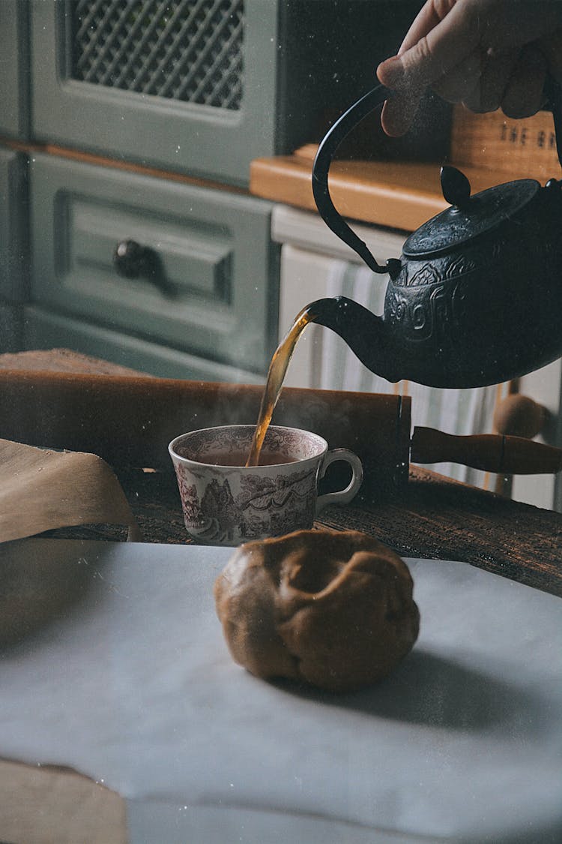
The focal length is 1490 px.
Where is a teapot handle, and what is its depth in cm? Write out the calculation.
Position in the image: (323, 177)
Opposite edges: (345, 112), (375, 271)
Size in pixels = sqrt((375 - 345)^2 + (271 - 112)^2) = 162 px
Real size: about 9.3 cm
Depth = focal length * real size / size in pixels = 1490 * 9.3 / 162 = 85.5 cm
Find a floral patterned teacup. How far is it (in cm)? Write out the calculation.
Position in the image: (255, 487)
Opposite edges: (180, 487), (363, 473)
Size in pixels = sqrt((363 - 180)^2 + (487 - 473)^2) = 184 px
Real size: about 10.6 cm
Depth = focal length * real size / size in pixels = 1490 * 10.6 / 184 = 85.8 cm
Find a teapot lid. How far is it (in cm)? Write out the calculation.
Position in the image: (468, 214)
Opposite edges: (403, 247), (534, 180)
Size in pixels = sqrt((534 - 403)^2 + (247 - 180)^2) = 147 px
Real size: about 8.0 cm
Depth = focal length * real size / size in pixels = 1490 * 8.0 / 147 = 81.1 cm
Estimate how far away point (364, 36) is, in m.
0.826
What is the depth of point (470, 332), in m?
0.799
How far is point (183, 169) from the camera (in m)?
0.902
